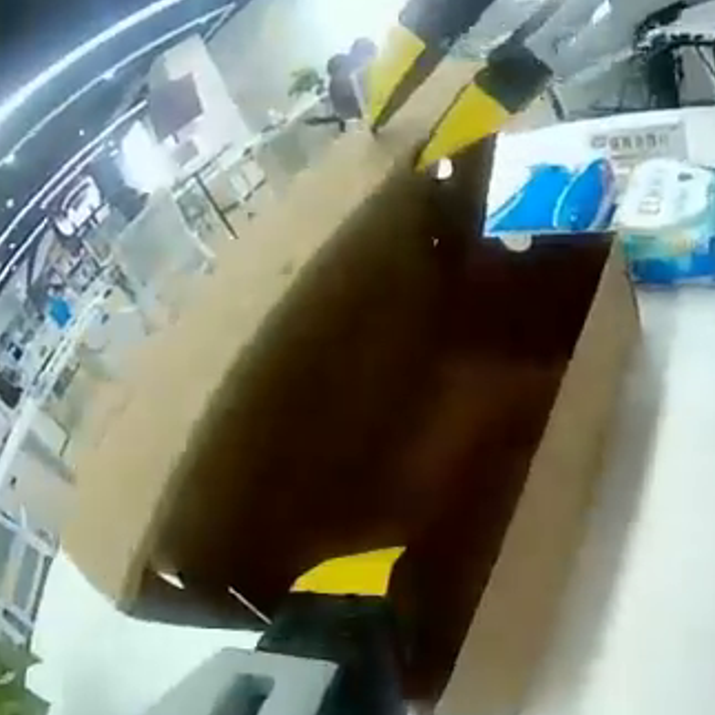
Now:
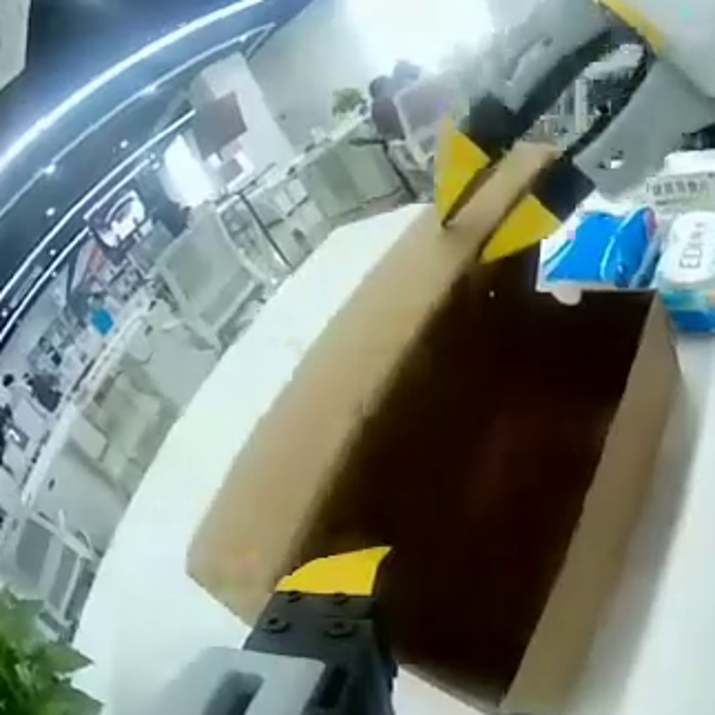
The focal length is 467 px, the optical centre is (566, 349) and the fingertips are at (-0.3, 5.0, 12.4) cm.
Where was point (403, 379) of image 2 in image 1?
[319, 313]
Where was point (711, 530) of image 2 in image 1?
[676, 500]
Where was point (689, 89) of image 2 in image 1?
out of view
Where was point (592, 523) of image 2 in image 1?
[540, 491]
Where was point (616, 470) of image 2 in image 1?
[569, 431]
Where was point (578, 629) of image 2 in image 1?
[531, 610]
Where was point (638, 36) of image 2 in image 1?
out of view
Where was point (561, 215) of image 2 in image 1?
[509, 107]
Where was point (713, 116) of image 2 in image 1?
out of view
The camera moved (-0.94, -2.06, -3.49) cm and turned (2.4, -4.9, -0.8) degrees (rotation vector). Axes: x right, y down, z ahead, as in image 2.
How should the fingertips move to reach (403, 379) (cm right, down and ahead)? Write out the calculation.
Match in image 1: (319, 313)
Lens distortion: too large to triangulate
Depth by eye: about 18.6 cm
Right of the camera: about -6.8 cm
Down from the camera: about 1.3 cm
Offset = (right, down, depth) - fingertips = (-6.8, 1.3, 18.6) - (-0.3, 5.0, 12.4) = (-6.5, -3.7, 6.2) cm
Between the fingers? no
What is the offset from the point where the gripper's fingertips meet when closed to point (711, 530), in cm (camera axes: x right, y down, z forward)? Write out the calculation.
Match in image 1: (676, 500)
Lens distortion: too large to triangulate
Depth by eye: about 29.0 cm
Right of the camera: about 9.9 cm
Down from the camera: about 12.3 cm
Offset = (right, down, depth) - fingertips = (9.9, 12.3, 29.0) - (-0.3, 5.0, 12.4) = (10.2, 7.3, 16.6) cm
Between the fingers? no
